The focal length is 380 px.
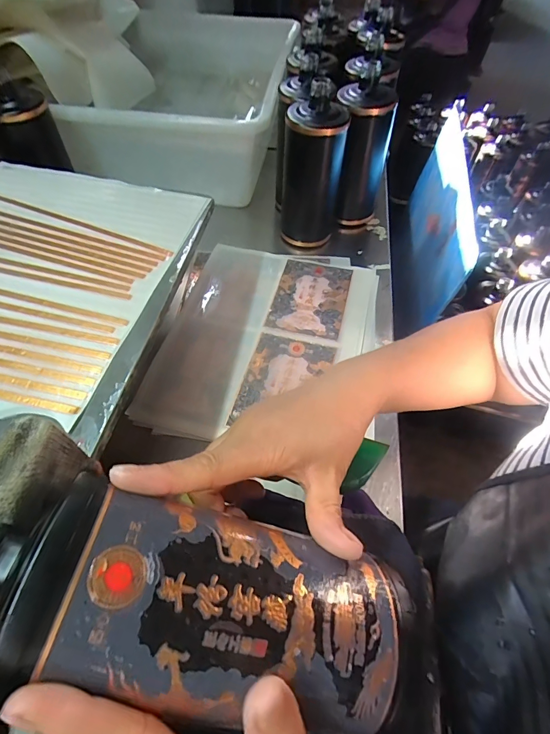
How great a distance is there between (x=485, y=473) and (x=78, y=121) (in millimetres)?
1182

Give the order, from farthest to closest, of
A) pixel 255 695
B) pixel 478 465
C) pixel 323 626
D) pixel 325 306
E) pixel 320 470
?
pixel 478 465 > pixel 325 306 > pixel 320 470 > pixel 323 626 > pixel 255 695

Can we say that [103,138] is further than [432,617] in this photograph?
Yes

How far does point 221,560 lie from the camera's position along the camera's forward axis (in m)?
0.156

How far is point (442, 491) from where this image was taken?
104.1 cm

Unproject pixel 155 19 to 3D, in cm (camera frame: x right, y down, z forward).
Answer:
(-31.9, -92.3, 100.1)

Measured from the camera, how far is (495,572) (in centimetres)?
21.7

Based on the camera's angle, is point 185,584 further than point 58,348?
No

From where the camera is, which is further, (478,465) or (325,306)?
(478,465)

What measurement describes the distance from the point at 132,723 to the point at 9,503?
9.8 cm

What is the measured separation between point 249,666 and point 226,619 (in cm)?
1.9

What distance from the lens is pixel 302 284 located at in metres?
0.543

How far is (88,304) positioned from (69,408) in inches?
4.26

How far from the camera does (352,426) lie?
0.240 meters

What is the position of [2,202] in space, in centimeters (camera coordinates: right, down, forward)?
(-30.5, -18.5, 42.2)

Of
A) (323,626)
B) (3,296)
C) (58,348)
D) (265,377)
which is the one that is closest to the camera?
(323,626)

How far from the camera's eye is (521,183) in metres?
1.250

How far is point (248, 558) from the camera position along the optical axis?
0.162 metres

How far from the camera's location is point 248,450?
0.203 metres

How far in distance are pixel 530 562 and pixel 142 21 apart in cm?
141.5

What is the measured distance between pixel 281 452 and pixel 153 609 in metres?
0.096

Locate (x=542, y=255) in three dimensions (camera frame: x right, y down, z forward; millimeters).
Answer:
(594, -248, 838)

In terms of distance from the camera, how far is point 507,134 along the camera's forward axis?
47.00 inches
